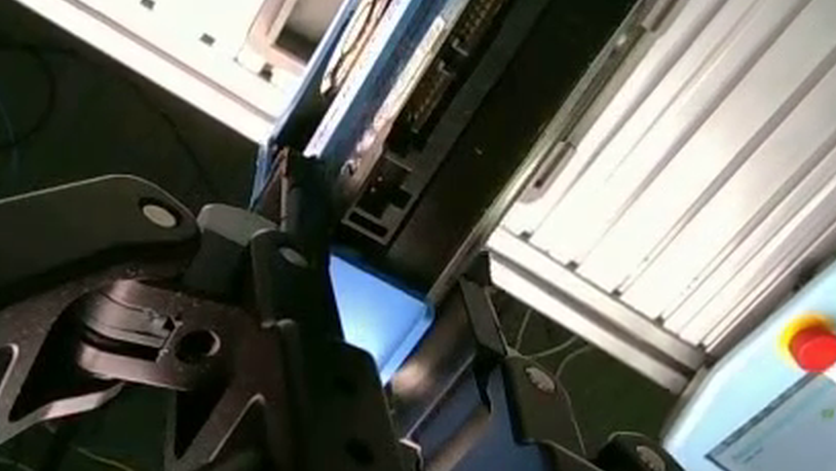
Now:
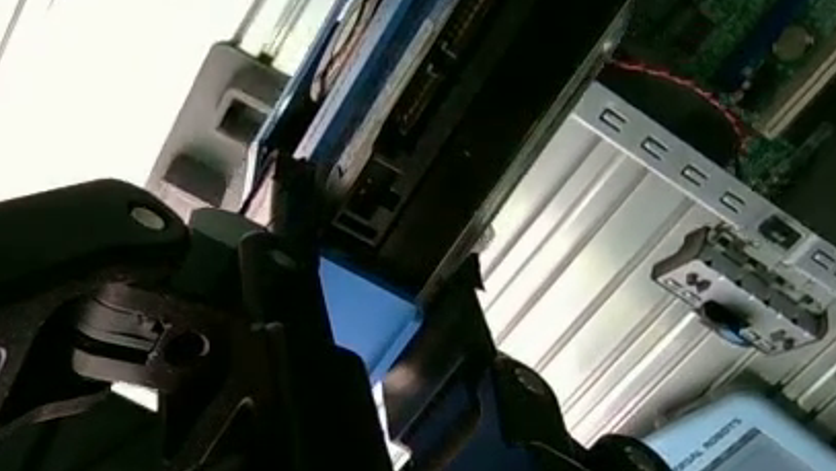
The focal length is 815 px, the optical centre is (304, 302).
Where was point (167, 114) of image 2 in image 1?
out of view
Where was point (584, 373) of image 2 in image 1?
[830, 124]
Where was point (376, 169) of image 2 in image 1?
moved
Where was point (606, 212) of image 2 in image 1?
out of view
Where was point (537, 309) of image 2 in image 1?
[786, 35]
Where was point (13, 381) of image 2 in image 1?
on the gripper
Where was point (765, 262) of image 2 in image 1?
out of view
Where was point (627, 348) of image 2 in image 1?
out of view
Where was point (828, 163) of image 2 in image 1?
out of view
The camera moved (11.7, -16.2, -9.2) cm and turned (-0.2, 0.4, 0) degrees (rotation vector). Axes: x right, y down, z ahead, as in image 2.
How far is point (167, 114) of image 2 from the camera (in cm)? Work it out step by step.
Same point in image 1: out of view, so can't triangulate
Depth by eye ≈ 50.2 cm
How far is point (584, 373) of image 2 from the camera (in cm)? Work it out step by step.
Same point in image 1: (830, 124)
Lens distortion: small
Corrected for the turn = (830, 124) rotated by (0.2, -0.4, 0) degrees = (822, 122)
Parallax in y = 122 - 373 = -251 px
Pixels from centre = 122 - 302 = -180 px
Depth = (focal length · move down - pixels from centre · move ahead) / parallax = (815 · (-16.2) - (-180) · (-9.2)) / (-251) = (-13203 - 1656) / (-251) = -14859 / (-251) = 59.2 cm
